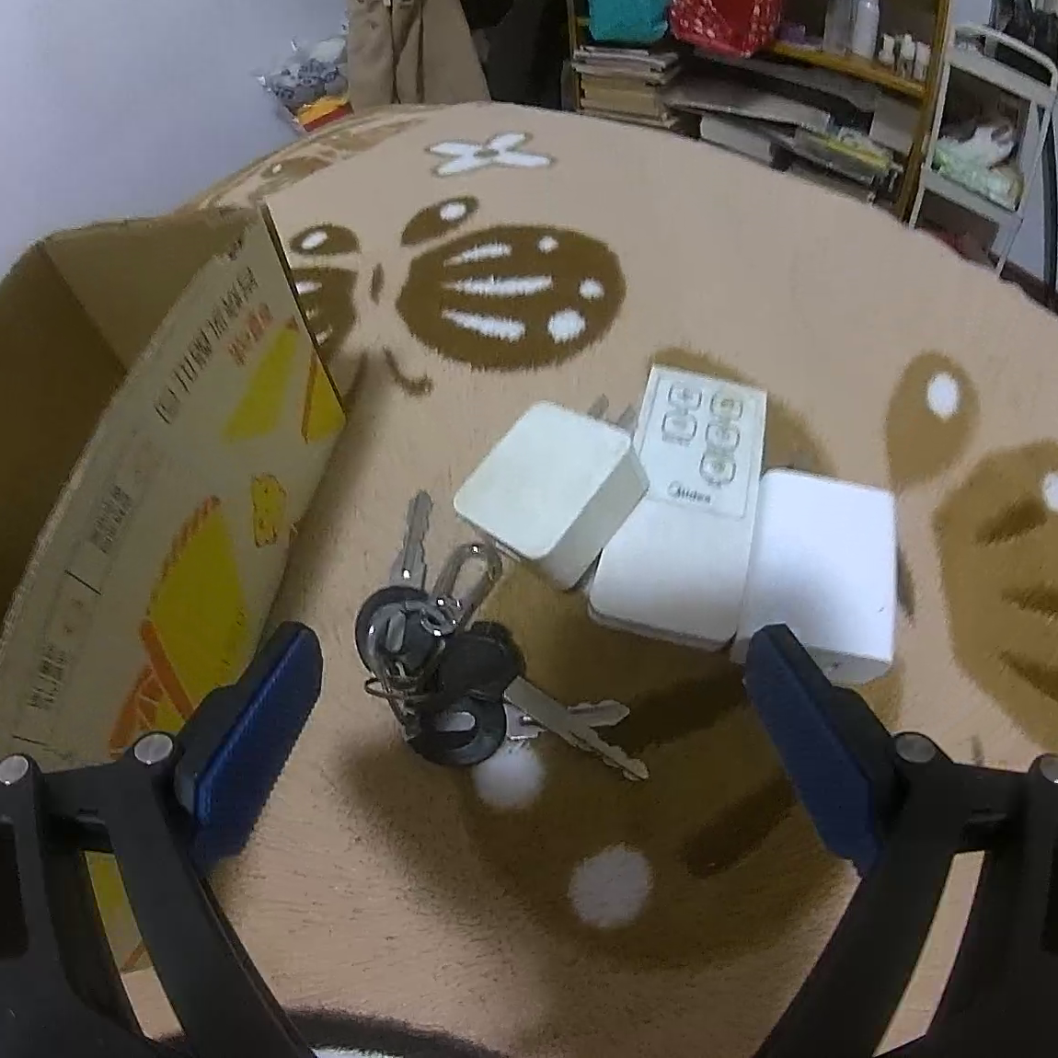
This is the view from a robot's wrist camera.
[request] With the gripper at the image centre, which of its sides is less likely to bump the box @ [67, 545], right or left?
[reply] right
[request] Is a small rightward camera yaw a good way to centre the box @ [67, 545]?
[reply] no
